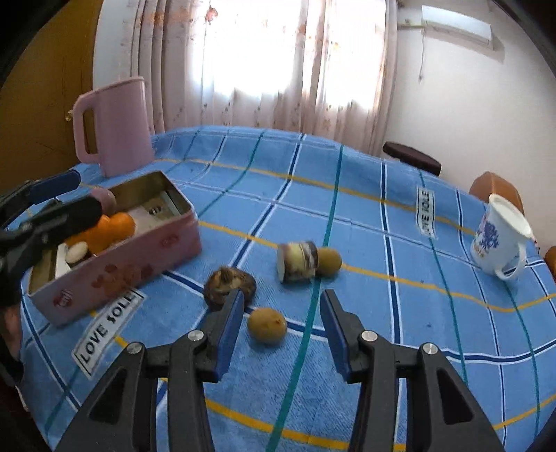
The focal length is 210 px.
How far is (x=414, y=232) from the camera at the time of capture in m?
0.262

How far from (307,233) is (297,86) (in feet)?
4.233

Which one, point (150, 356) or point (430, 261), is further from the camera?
point (430, 261)

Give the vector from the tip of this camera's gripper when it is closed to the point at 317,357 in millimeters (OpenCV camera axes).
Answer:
(25, 47, 4)

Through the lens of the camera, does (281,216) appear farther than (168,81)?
No

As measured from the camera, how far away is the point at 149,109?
70.2 centimetres

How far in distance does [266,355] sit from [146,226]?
20.7 cm

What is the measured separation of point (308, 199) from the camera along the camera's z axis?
0.298 meters

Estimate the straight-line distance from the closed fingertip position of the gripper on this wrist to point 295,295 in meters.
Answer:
0.049

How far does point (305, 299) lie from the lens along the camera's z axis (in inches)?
6.79

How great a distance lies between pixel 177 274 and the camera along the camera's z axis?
18.1cm

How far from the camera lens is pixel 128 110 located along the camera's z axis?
0.964 ft

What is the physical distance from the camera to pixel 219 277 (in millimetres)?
157

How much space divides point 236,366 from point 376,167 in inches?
13.24

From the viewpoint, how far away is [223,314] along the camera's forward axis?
91 mm

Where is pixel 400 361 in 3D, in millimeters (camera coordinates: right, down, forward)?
(46, 47, 63)

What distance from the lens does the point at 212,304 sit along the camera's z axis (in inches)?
5.92

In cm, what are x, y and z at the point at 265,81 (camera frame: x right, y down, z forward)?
(-8.8, -94.5, 102.0)

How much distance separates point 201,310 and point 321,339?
0.096m

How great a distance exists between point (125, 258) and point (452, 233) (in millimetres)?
431

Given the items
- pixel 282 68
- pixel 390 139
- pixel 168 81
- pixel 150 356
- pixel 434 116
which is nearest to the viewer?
pixel 150 356

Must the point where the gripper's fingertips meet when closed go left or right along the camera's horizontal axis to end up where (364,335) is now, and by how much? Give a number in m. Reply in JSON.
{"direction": "right", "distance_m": 0.032}

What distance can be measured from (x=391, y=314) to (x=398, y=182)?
230 millimetres

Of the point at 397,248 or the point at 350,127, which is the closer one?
the point at 397,248

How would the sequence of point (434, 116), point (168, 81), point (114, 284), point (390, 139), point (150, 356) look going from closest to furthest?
1. point (150, 356)
2. point (114, 284)
3. point (168, 81)
4. point (434, 116)
5. point (390, 139)

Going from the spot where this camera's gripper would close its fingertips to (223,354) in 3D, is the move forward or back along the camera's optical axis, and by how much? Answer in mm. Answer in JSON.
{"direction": "back", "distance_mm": 56}

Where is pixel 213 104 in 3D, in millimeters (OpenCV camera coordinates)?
(-350, -710, 916)
